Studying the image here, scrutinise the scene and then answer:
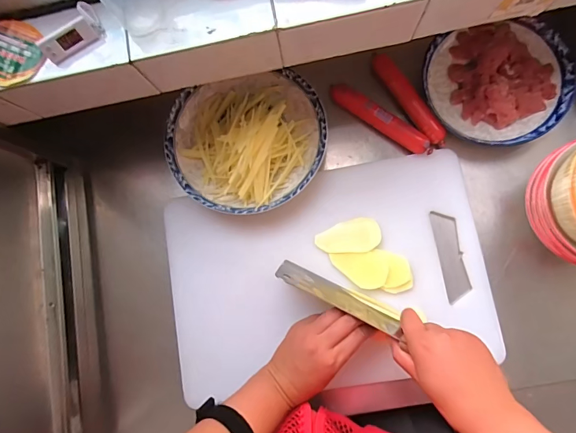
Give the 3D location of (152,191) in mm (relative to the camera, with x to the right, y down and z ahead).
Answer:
(-292, -54, 818)

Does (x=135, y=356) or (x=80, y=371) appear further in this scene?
(x=135, y=356)

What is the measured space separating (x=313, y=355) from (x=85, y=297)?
365mm

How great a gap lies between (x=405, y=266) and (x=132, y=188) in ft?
1.827

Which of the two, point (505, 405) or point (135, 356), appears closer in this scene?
point (505, 405)

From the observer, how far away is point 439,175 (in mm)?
531

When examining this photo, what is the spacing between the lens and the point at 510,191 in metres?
0.531

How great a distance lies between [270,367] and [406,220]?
0.879 feet

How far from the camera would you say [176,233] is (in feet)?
1.790

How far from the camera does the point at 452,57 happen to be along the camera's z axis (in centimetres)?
54.9

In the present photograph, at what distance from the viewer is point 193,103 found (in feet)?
1.845

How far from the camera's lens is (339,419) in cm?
50.3

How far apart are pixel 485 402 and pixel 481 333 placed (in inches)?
6.49

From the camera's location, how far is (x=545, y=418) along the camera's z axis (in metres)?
0.479

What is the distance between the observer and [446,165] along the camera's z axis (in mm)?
531

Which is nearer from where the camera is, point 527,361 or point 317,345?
point 317,345

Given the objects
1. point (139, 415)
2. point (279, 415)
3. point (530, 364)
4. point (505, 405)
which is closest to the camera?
point (505, 405)

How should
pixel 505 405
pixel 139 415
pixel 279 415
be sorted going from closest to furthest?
1. pixel 505 405
2. pixel 279 415
3. pixel 139 415

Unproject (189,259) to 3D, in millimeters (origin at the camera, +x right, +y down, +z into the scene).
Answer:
(-141, 61, 547)

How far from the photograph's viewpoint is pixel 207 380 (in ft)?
1.734

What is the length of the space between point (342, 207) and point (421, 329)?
206 millimetres

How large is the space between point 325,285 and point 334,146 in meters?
0.212

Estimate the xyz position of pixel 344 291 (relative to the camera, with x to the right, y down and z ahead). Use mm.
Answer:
(73, 97, 491)
